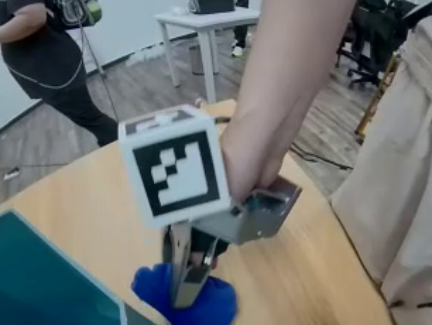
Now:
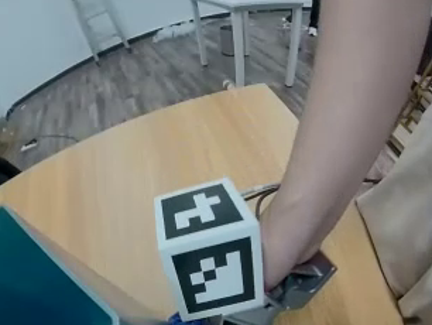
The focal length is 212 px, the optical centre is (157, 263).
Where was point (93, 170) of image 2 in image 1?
[76, 195]
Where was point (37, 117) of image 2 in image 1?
[18, 146]
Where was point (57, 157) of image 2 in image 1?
[42, 183]
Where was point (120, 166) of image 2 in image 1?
[101, 189]
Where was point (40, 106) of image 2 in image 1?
[20, 135]
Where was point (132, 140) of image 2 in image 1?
[111, 164]
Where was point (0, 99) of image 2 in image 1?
out of view
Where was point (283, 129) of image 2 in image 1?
hidden
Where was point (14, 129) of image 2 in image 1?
out of view
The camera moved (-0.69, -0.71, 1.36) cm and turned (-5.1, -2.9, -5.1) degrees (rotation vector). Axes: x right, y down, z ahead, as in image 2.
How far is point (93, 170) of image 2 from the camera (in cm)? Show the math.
Match in image 1: (76, 195)
Lens distortion: too large to triangulate
Depth by eye ~ 51.2 cm
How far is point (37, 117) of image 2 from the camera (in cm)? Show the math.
Match in image 1: (18, 146)
Lens distortion: too large to triangulate
Depth by eye ~ 236.9 cm
